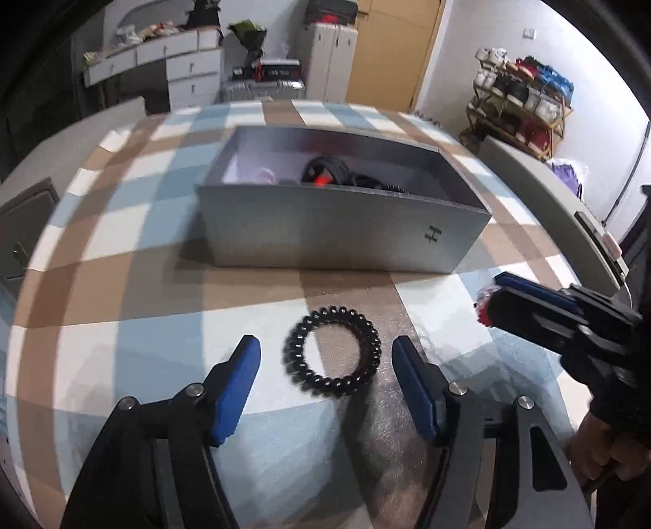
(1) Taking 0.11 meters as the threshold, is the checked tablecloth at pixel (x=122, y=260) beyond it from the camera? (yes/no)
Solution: yes
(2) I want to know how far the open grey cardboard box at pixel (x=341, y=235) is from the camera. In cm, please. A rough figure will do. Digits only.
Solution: 14
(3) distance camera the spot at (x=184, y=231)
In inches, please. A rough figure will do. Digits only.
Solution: 7
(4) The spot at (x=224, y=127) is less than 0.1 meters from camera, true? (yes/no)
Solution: no
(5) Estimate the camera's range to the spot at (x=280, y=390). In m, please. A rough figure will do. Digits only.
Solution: 0.12
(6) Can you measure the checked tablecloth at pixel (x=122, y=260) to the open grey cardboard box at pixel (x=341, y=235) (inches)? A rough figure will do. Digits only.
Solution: 7
